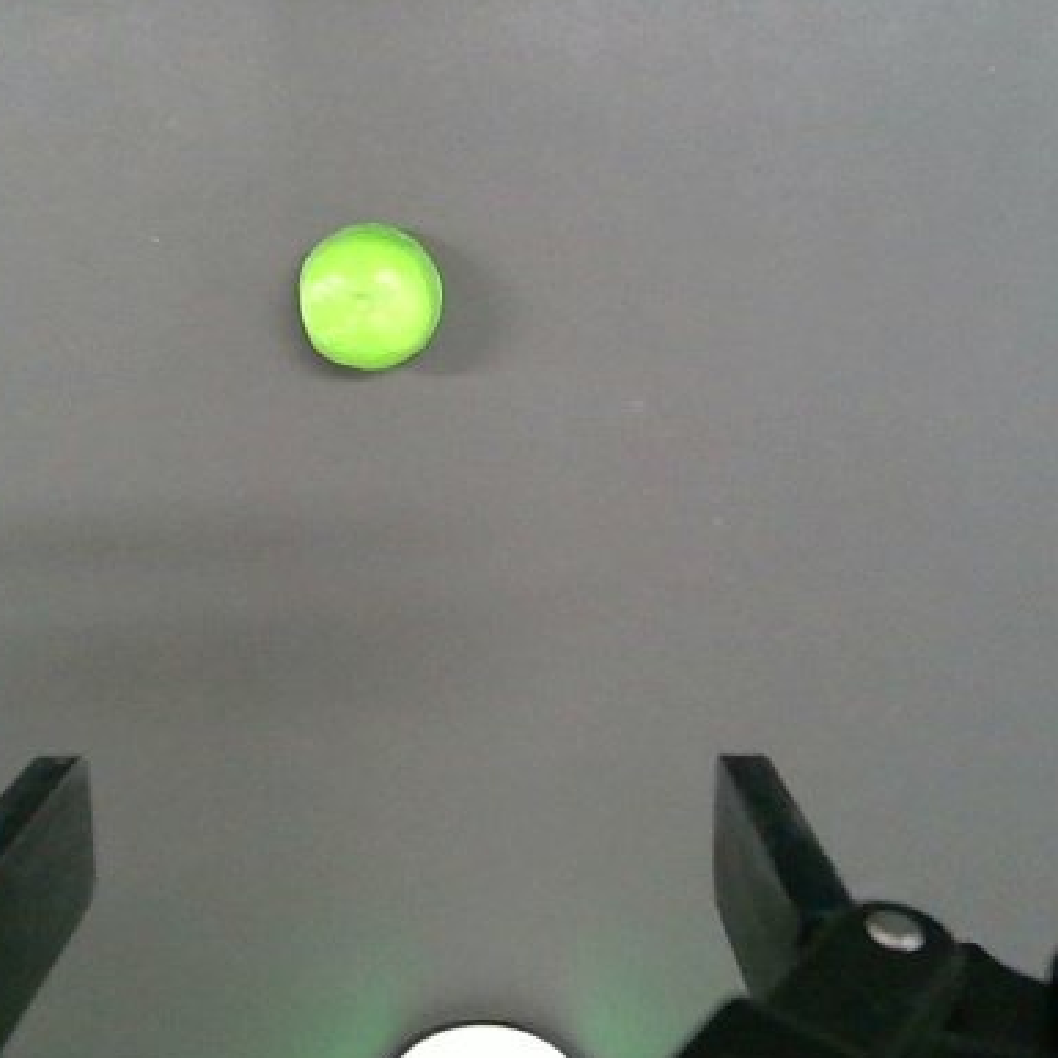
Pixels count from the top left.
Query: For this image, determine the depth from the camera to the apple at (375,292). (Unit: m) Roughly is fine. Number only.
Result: 0.54
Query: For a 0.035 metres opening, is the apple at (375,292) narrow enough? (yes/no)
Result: no
